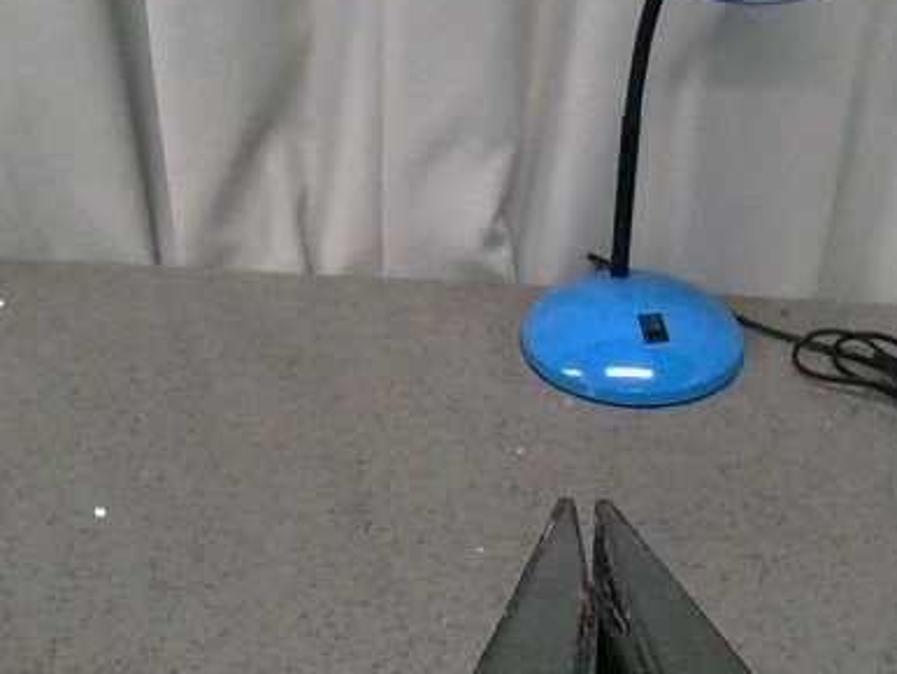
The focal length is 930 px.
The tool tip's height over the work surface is 250 mm.
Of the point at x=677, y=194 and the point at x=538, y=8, the point at x=677, y=194 is lower.
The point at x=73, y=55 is 162 mm above the work surface.
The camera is 320 mm above the work surface.
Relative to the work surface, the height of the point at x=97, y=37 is 171 mm.
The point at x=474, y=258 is 22 mm above the work surface.
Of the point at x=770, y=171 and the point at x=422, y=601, the point at x=422, y=601 is lower.
